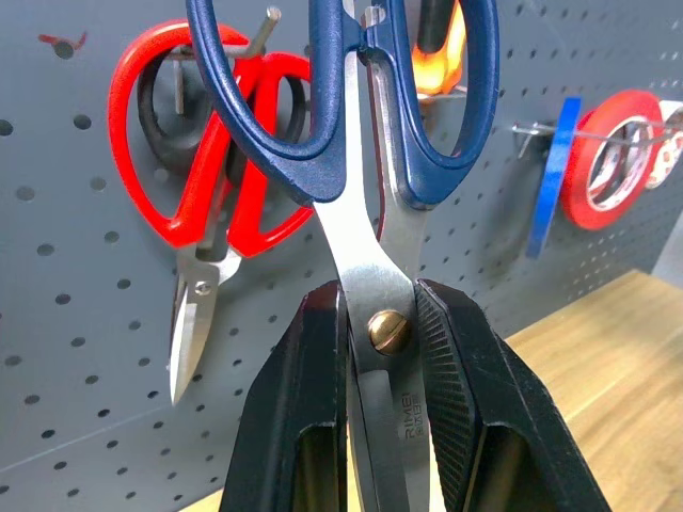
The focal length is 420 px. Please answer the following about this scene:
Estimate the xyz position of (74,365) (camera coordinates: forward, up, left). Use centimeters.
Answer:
(20.1, -5.1, 12.9)

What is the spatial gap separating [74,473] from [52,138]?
18.3 cm

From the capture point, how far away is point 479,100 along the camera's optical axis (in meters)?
0.113

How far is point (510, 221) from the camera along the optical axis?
337mm

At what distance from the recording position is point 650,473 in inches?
12.50

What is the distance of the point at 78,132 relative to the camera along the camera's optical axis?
0.159m

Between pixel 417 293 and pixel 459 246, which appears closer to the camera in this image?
pixel 417 293

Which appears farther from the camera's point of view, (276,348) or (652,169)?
(652,169)

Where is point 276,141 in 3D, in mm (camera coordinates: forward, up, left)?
(81, 23, 12)

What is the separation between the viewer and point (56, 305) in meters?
0.184

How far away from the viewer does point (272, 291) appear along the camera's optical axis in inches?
9.54

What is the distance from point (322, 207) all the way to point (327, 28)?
0.039 metres

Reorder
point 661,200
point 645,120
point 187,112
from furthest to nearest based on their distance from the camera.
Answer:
1. point 661,200
2. point 645,120
3. point 187,112

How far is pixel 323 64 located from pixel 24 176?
0.134 metres

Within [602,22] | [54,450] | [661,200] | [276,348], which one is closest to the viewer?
[276,348]

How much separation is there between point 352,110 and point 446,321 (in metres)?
0.051

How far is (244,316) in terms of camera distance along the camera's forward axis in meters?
0.240

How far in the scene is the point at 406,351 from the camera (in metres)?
0.095

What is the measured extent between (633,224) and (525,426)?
53.5cm

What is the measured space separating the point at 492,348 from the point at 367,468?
0.144 ft

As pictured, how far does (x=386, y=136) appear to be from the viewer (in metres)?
0.098

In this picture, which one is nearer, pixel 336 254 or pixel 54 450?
pixel 336 254

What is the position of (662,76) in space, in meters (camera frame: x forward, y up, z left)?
(0.361, 0.160, -0.280)
